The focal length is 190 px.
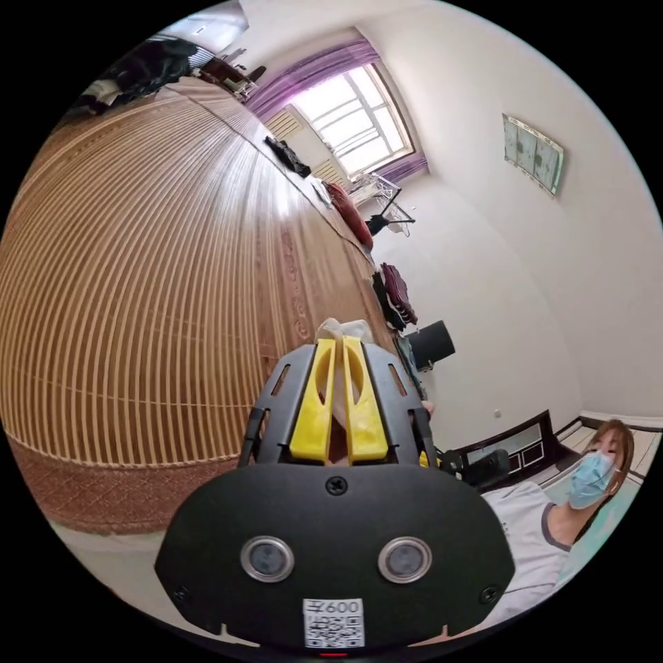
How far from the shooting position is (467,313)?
388.4cm

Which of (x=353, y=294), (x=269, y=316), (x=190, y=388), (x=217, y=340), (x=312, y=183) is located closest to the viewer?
(x=190, y=388)

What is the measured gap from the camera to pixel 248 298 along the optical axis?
478 millimetres

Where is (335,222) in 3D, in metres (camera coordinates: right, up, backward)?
(-0.003, 1.143, -1.728)

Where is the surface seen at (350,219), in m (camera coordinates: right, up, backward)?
(0.186, 1.493, -2.172)

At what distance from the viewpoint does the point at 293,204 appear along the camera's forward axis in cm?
102.1

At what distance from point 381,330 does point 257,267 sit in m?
1.09

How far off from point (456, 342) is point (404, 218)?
3.31 meters

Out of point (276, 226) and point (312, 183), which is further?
point (312, 183)

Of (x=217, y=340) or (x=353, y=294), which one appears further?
(x=353, y=294)

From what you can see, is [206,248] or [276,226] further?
[276,226]

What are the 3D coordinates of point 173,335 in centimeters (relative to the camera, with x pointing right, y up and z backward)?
(-28.8, 0.4, -27.2)

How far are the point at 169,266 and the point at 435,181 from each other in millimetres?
7133

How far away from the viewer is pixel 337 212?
6.700 feet

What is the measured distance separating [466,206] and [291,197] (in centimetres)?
552.8

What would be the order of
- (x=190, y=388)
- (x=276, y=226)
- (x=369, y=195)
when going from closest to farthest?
(x=190, y=388), (x=276, y=226), (x=369, y=195)

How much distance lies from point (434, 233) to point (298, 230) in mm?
5019

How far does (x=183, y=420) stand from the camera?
0.24m

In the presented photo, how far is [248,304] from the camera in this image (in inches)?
18.55

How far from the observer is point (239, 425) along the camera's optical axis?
32.3cm

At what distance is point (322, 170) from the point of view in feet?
13.79

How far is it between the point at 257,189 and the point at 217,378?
0.87 m

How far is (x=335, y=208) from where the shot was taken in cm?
205.5
